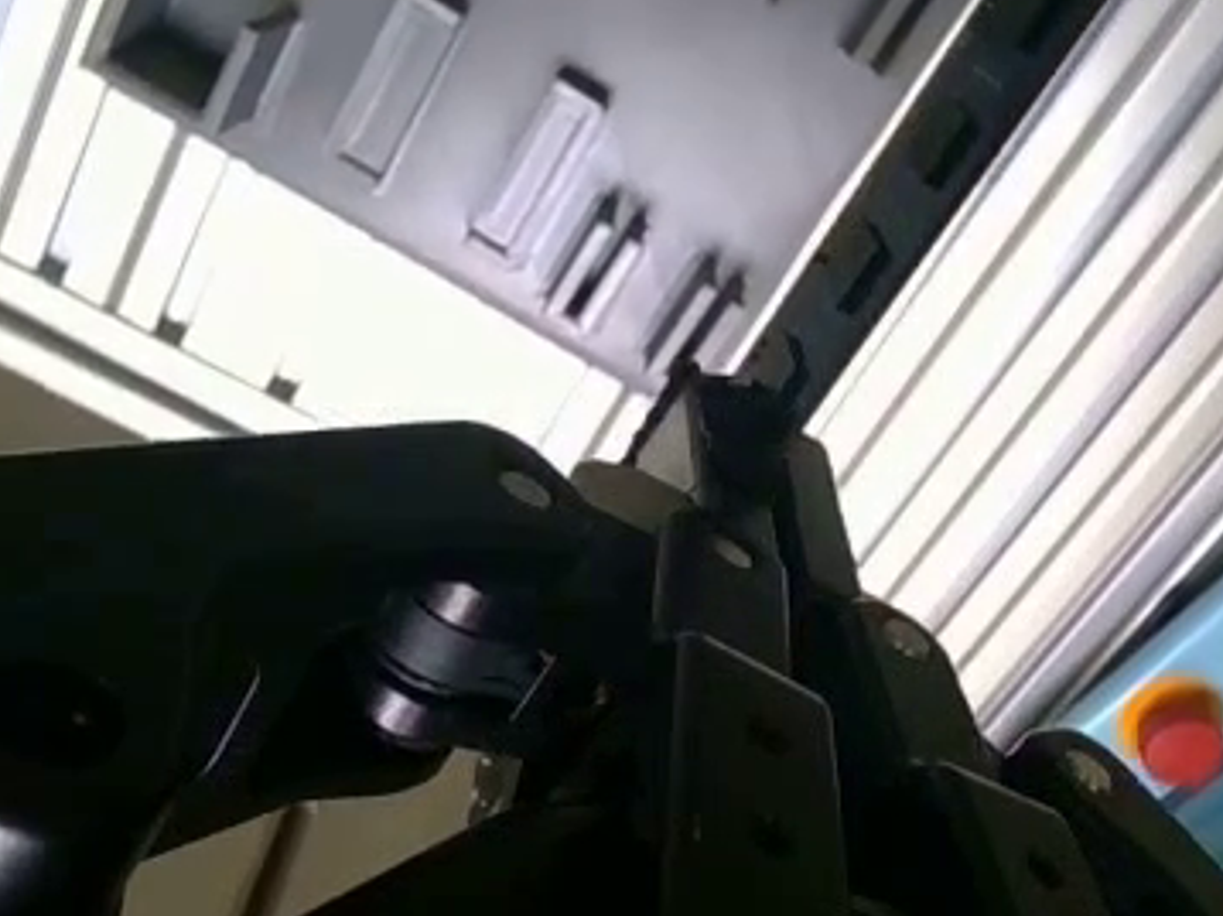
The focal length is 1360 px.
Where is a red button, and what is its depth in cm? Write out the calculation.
Position in the image: (1183, 746)
Opposite edges: (1180, 695), (1180, 787)
Size in the image = 787 - 695 = 92 px
Real size ≈ 3.1 cm
Distance = focal length · real size / size in the image = 1360 · 3.1 / 92 = 45.8 cm
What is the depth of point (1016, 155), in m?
0.41
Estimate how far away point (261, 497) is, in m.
0.09
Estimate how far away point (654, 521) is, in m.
0.13
